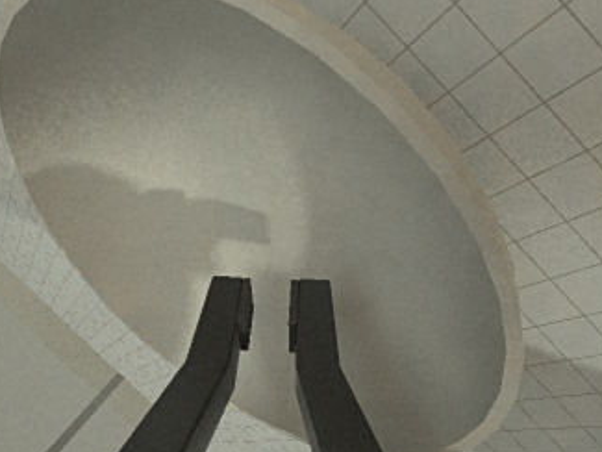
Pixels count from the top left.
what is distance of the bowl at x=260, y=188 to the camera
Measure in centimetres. Close to 15.1cm.
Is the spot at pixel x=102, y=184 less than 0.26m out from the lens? Yes
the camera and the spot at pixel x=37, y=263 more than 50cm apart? No
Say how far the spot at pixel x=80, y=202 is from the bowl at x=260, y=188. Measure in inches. The distance is about 2.7in.
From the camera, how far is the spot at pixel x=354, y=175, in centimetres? It's about 12.7cm away.
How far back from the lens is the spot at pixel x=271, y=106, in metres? It's about 0.126m away.
